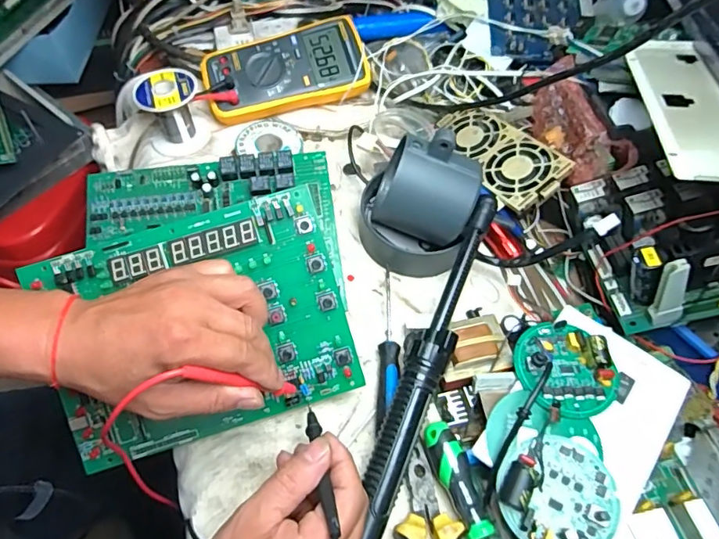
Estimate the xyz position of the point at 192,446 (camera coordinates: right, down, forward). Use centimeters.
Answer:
(-13.0, 13.6, 38.7)

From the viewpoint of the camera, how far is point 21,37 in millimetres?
752

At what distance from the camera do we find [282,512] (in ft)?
0.991

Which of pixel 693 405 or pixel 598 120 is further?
pixel 598 120

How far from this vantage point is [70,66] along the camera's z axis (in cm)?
81.7

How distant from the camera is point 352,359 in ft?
1.279

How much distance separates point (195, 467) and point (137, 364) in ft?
0.432

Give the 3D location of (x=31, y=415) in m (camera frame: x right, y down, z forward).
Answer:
(-0.353, 0.157, 0.525)

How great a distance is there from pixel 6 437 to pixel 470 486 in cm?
46.2

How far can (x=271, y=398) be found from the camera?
1.268ft

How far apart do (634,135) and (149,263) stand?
39.7 cm

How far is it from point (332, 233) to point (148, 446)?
23.3 centimetres

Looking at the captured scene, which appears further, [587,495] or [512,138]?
[512,138]

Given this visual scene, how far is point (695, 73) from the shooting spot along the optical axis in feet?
1.347

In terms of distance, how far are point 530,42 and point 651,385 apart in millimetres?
374

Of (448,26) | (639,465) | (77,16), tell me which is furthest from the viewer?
(77,16)

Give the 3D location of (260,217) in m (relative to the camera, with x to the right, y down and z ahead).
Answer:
(-0.073, -0.038, 0.367)

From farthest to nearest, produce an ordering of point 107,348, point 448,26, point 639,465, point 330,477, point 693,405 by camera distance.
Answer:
point 448,26 > point 693,405 > point 639,465 > point 330,477 > point 107,348

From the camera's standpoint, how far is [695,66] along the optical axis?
41.7 cm

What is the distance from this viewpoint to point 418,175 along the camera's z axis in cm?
42.7

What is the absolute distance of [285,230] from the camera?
1.229ft

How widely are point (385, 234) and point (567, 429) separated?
0.212 meters

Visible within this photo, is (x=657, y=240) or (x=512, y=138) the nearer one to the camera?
(x=657, y=240)
